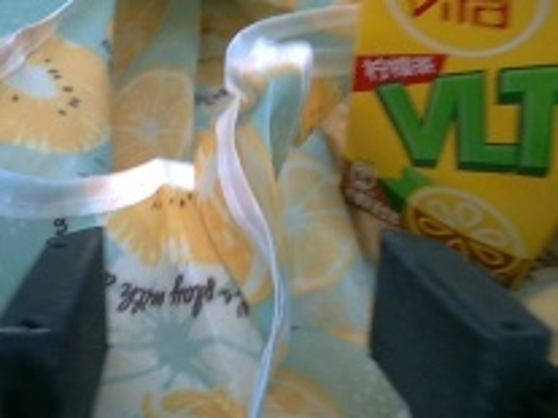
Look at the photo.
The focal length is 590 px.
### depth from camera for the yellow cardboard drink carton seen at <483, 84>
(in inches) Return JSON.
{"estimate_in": 5.8}

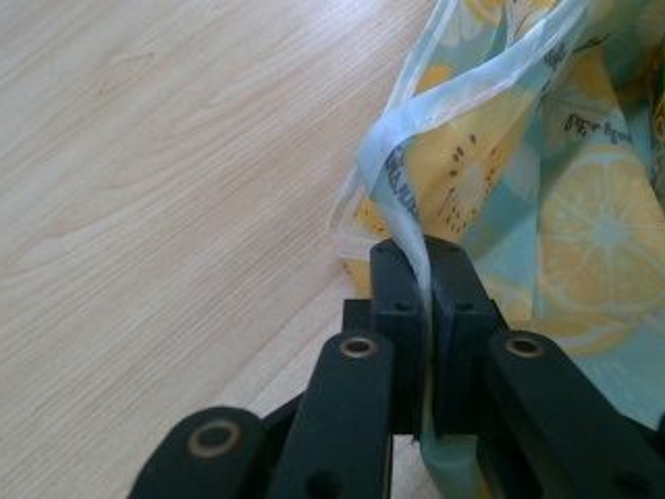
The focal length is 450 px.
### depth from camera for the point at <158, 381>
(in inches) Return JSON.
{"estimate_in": 6.2}

